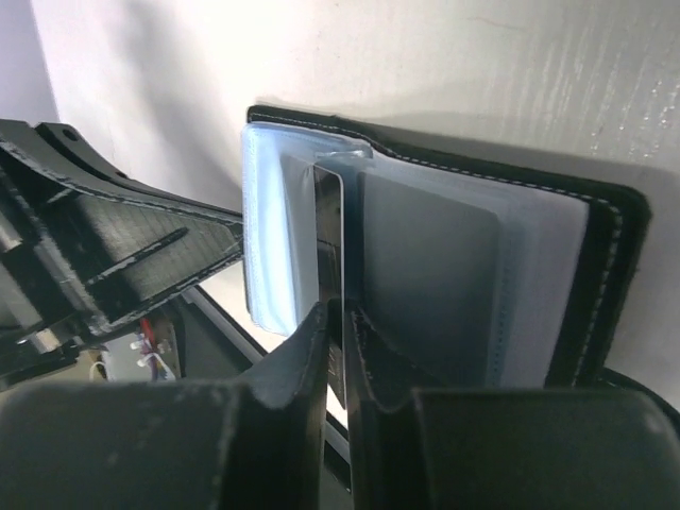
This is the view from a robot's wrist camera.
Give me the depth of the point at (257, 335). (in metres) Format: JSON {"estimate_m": 0.245}
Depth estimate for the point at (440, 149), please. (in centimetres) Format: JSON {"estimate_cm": 11.9}
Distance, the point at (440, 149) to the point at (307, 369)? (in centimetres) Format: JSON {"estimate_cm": 7.3}
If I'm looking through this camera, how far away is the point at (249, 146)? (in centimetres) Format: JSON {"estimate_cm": 16.8}
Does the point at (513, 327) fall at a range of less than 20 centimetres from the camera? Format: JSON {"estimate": true}
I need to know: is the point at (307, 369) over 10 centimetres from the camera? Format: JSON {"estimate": false}
